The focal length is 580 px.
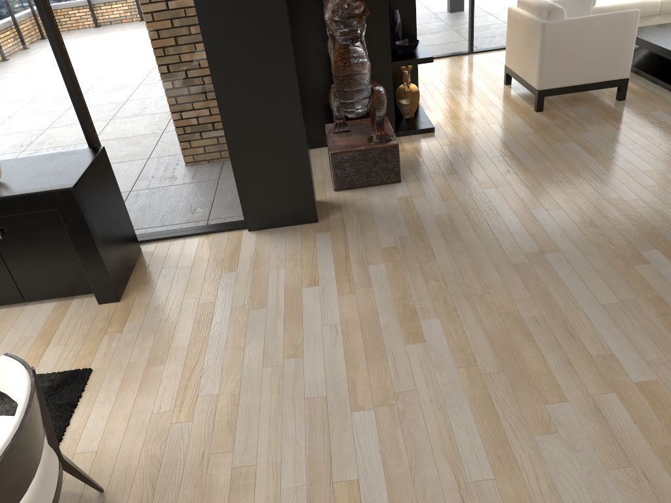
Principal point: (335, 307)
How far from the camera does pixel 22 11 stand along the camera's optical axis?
324 centimetres

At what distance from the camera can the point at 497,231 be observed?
142 inches

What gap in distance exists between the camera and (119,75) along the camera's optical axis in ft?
11.4

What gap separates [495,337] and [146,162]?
98.0 inches

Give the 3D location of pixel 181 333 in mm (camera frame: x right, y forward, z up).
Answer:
(-828, 3116, -144)

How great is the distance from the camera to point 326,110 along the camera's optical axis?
4.98 metres

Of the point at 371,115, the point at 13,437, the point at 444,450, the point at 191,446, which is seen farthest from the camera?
the point at 371,115

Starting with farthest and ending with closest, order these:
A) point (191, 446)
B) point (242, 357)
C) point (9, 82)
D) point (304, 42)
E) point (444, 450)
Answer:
point (304, 42), point (9, 82), point (242, 357), point (191, 446), point (444, 450)

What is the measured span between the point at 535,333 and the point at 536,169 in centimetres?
194

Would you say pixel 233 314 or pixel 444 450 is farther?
pixel 233 314

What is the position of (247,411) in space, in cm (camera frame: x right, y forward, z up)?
(-39, 258, -47)

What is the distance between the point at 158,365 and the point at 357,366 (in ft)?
3.31

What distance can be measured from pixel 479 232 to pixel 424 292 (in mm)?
731

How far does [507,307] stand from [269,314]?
126 centimetres

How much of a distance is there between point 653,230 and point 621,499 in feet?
6.51

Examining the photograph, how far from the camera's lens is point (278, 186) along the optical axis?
3818 mm

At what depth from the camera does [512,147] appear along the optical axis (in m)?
4.66

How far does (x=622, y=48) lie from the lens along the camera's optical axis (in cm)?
497

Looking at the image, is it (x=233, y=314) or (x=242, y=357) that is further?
(x=233, y=314)

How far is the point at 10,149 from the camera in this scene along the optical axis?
3.67 m

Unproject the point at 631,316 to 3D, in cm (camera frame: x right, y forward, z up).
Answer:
(143, 280, -4)

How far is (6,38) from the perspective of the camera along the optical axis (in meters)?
3.31
